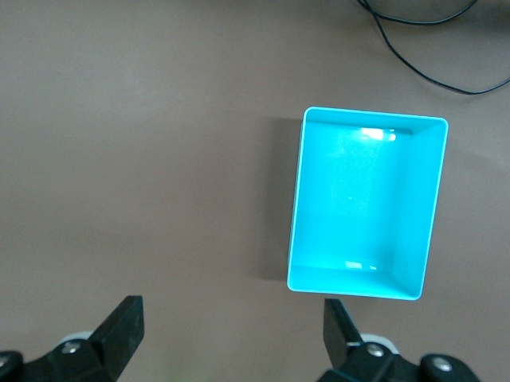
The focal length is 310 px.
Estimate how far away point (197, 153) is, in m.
0.619
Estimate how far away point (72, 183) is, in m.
0.630
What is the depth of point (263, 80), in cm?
60.0
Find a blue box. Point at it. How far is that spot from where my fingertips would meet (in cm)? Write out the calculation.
Where the fingertips would meet: at (236, 304), depth: about 16.4 cm
Blue box: at (367, 181), depth: about 62.0 cm
Ahead = object depth - fingertip depth = 62.0 - 16.4 = 45.6 cm
Right of the fingertips: about 23.4 cm
Down from the fingertips: about -8.2 cm
Distance = sqrt(ahead^2 + right^2 + down^2) = sqrt(45.6^2 + 23.4^2 + (-8.2)^2) = 51.9 cm
